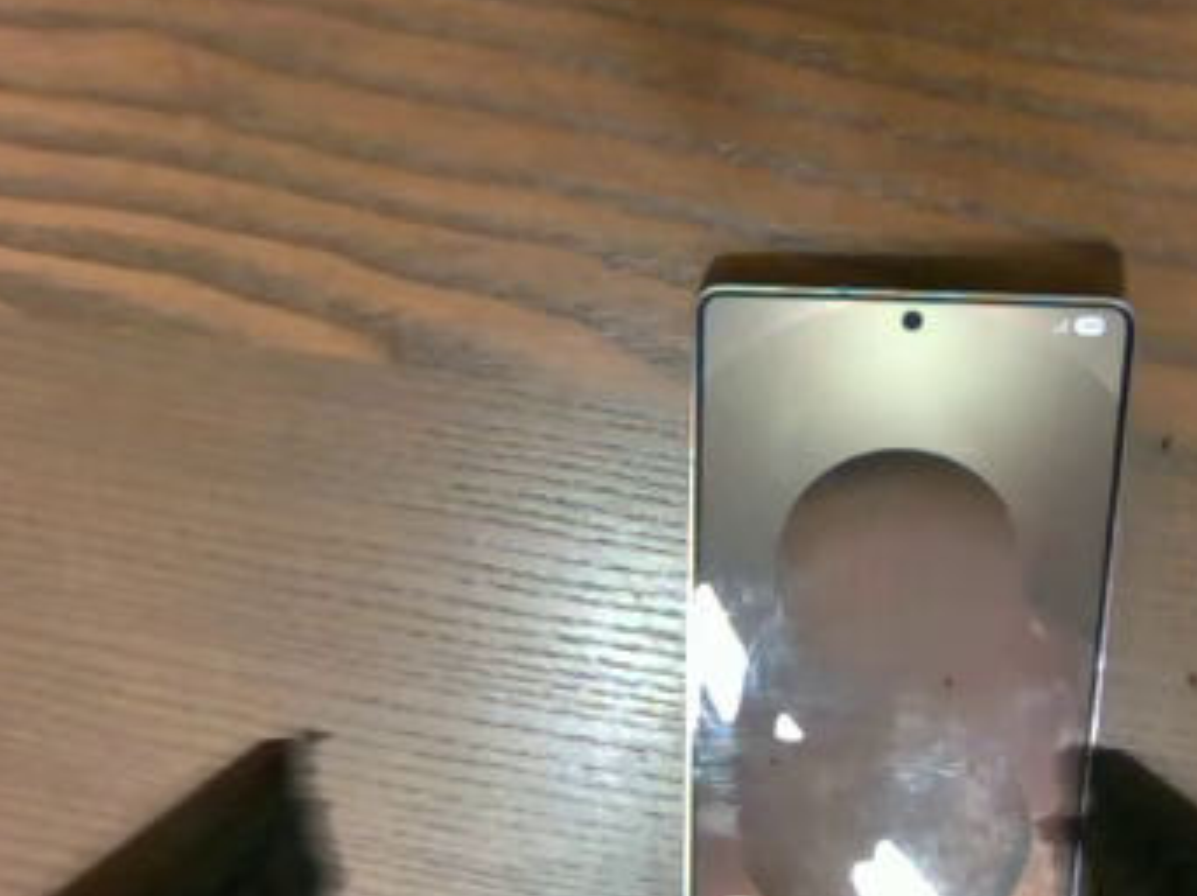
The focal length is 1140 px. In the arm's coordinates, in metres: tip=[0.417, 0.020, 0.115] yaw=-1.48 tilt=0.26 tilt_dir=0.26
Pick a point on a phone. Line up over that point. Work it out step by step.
Phone: pixel (904, 411)
Where the gripper would land: (747, 463)
Error right in the image: about 0.029 m
Error up in the image: about 0.010 m
Image right, in the arm's axes = (cos(yaw), sin(yaw)) = (cos(-1.48), sin(-1.48)) = (0.091, -0.996)
Image up, in the arm's axes = (-sin(yaw), cos(yaw)) = (0.996, 0.091)
Move = error right * image right + error up * image up = 0.029 * (0.091, -0.996) + 0.010 * (0.996, 0.091) = (0.013, -0.028) m
New position = tip + move = (0.417, 0.020) + (0.013, -0.028) = (0.430, -0.008) m
Distance to move = sqrt(0.013^2 + (-0.028)^2) = 0.031 m
Already lined up (within 0.02 m)? 0.031 >= 0.02, so no
